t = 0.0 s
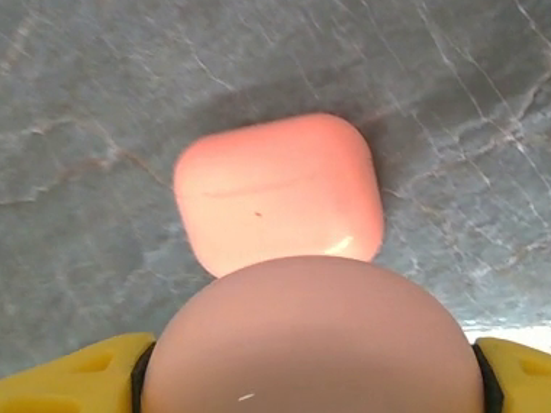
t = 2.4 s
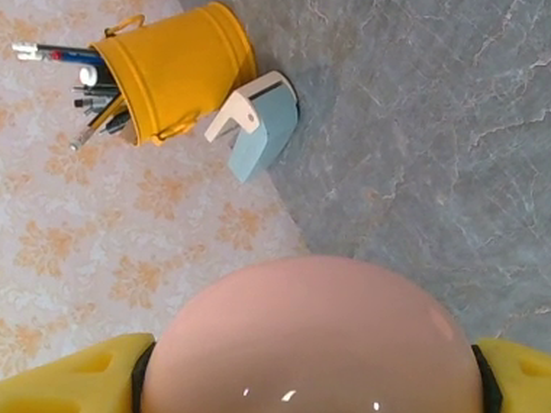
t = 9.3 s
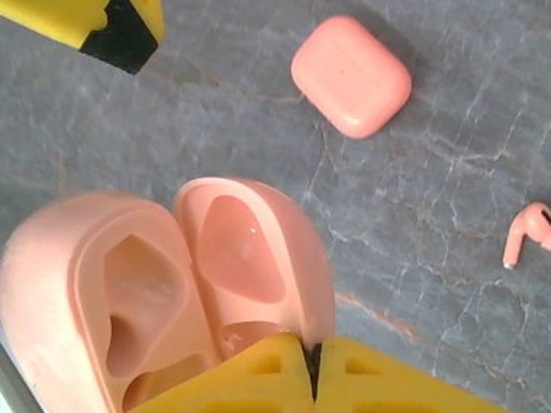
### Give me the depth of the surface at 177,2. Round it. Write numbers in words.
Thirteen inches

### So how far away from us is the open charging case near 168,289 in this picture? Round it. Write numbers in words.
Four inches

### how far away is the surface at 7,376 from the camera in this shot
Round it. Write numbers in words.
Sixteen inches

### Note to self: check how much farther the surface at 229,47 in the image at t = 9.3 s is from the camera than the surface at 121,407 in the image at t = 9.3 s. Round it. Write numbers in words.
Nine inches

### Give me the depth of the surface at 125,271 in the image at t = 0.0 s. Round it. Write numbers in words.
Eight inches

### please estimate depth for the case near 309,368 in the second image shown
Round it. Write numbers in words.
Three inches

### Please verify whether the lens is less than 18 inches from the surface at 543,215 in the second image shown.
Yes

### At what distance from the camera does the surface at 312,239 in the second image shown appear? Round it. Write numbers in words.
Twenty-two inches

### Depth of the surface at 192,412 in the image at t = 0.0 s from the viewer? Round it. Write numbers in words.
Three inches

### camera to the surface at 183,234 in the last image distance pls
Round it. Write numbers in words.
Four inches

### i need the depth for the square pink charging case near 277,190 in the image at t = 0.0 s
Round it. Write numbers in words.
Six inches

